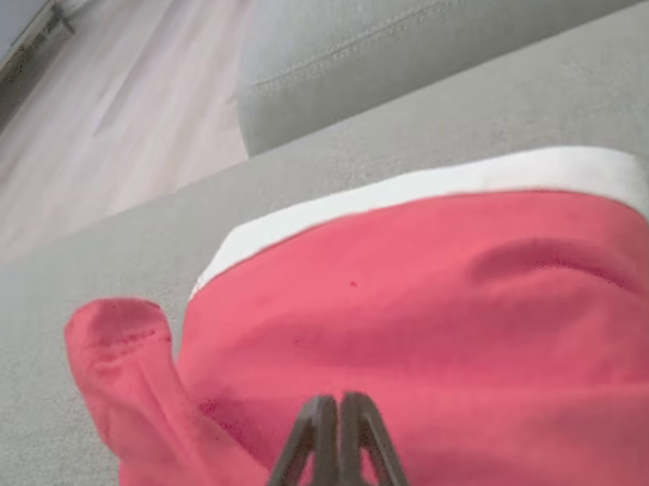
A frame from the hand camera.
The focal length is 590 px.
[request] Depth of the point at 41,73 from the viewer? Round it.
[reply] Around 2.88 metres.
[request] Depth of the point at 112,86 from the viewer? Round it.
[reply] Around 2.13 metres.
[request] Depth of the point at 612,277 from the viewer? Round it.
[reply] Around 0.14 metres.
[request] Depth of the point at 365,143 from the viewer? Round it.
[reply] Around 0.32 metres.
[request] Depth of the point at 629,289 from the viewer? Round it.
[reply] Around 0.14 metres.
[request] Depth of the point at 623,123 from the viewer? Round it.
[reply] Around 0.23 metres.
